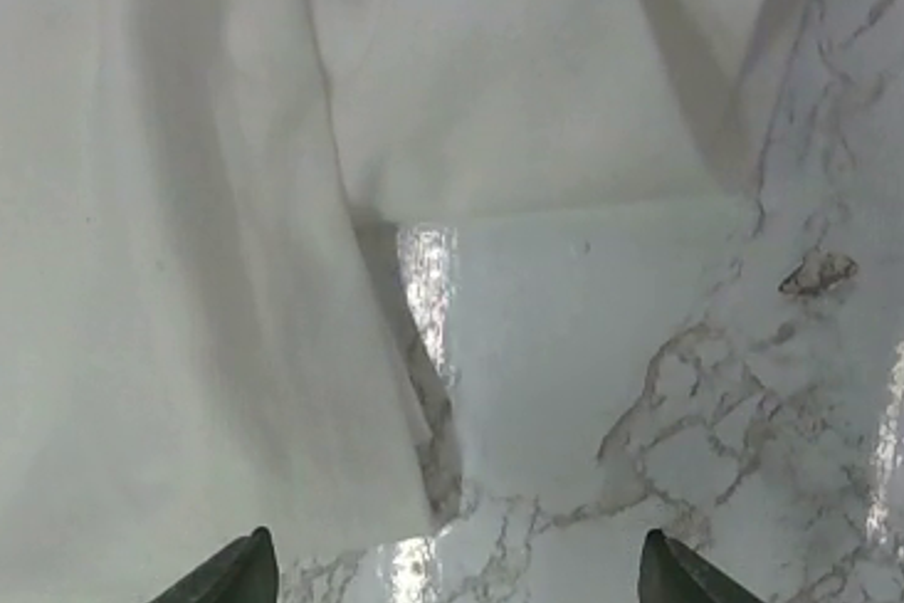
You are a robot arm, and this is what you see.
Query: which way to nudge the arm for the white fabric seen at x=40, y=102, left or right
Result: left
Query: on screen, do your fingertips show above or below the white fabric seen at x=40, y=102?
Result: below
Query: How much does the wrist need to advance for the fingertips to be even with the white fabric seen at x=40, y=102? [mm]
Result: ~110 mm
